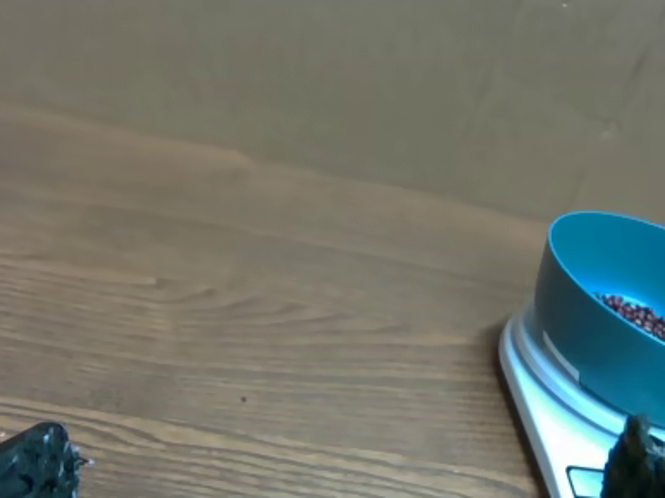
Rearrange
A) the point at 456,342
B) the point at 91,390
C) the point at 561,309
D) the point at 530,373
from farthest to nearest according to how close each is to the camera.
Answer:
the point at 456,342, the point at 530,373, the point at 561,309, the point at 91,390

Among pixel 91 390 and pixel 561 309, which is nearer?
pixel 91 390

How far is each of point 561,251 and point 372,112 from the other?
10.89 inches

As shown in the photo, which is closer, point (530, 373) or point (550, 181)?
point (530, 373)

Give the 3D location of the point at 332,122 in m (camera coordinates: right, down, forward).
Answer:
(0.000, -0.133, 0.594)

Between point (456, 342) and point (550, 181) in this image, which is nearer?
point (456, 342)

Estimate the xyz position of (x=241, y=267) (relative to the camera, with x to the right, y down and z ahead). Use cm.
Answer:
(-6.9, 1.4, 42.7)

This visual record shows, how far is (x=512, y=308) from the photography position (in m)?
0.461

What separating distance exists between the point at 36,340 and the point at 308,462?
0.555 feet

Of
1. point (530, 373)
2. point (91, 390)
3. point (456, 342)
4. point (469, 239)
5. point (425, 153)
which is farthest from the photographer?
point (425, 153)

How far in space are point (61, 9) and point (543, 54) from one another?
0.474 metres

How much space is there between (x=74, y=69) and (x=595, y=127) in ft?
1.788

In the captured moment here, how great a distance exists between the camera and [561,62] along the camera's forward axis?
558 mm

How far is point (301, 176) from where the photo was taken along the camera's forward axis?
59.1 centimetres

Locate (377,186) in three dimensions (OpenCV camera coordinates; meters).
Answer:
(0.049, -0.068, 0.614)

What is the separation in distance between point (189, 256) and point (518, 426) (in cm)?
26.0

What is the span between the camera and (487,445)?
32.5 cm

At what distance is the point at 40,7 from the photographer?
544 mm

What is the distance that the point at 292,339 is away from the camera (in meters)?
0.370

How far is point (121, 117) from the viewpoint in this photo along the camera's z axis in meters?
0.596

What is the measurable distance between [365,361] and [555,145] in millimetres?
374

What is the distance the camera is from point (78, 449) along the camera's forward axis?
268 mm

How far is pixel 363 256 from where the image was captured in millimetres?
480
